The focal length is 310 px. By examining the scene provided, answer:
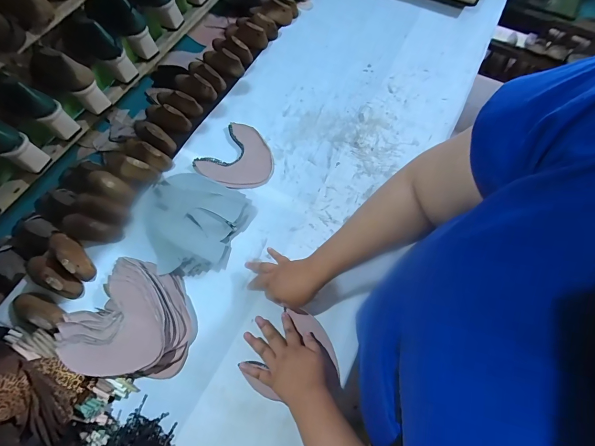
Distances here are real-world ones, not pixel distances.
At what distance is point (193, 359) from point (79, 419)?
0.654 feet

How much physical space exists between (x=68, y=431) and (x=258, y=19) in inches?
40.56

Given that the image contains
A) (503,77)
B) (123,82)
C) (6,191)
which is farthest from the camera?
(503,77)

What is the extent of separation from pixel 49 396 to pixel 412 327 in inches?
23.28

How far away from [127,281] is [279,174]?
0.40m

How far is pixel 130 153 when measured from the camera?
29.89 inches

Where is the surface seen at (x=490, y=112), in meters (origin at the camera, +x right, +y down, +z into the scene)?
(0.181, -0.103, 0.292)

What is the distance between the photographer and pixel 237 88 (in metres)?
0.86

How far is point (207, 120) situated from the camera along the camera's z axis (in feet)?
2.68

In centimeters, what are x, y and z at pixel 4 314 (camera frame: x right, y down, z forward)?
(-57.7, 18.1, 61.3)

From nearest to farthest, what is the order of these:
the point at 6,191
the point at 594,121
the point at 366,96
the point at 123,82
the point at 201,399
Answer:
the point at 594,121, the point at 201,399, the point at 6,191, the point at 123,82, the point at 366,96

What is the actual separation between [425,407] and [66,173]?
41.81 inches

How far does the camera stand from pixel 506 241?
0.785 feet

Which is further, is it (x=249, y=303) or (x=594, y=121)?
(x=249, y=303)

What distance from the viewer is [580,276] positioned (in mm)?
195

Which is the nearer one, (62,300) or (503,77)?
(62,300)

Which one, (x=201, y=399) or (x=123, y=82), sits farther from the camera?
(x=123, y=82)

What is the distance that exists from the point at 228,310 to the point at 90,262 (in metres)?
0.33

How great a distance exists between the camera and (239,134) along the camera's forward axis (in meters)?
0.78

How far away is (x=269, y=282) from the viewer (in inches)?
22.69

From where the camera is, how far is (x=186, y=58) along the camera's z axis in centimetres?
112.4

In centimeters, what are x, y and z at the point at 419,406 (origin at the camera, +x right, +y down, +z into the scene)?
(10.5, 15.9, 27.0)

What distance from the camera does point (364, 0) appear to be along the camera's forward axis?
1.00 metres
